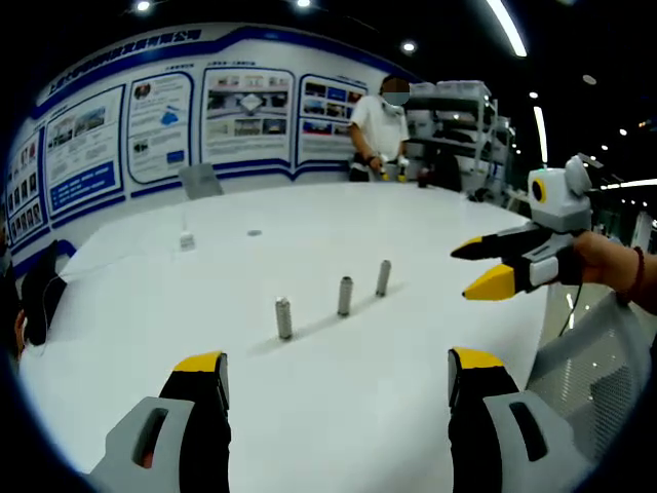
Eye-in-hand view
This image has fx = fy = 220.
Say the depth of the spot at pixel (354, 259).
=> I'd estimate 16.9 inches.
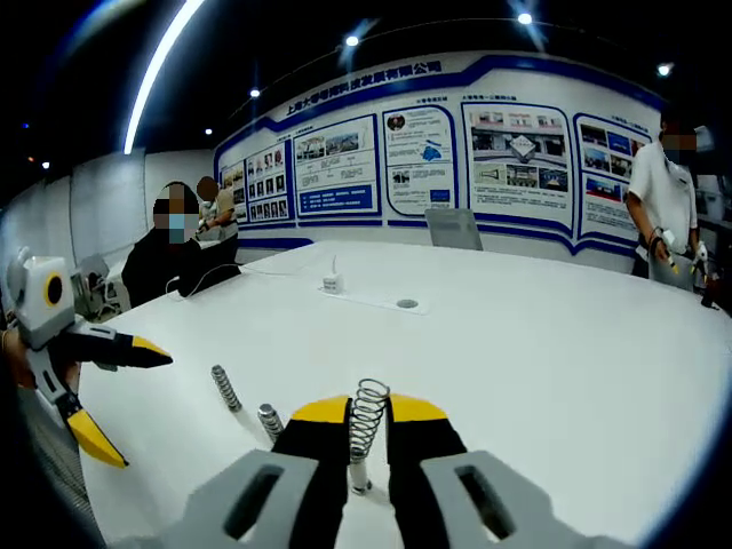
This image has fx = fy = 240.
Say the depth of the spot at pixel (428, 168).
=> I'd estimate 76.4 inches.
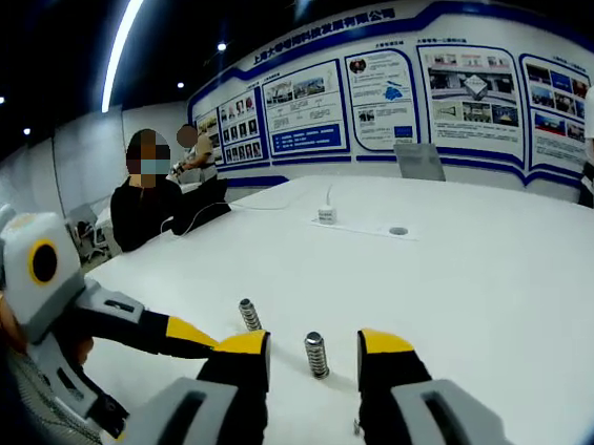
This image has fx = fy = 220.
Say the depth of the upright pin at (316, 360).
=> I'd estimate 6.3 inches.
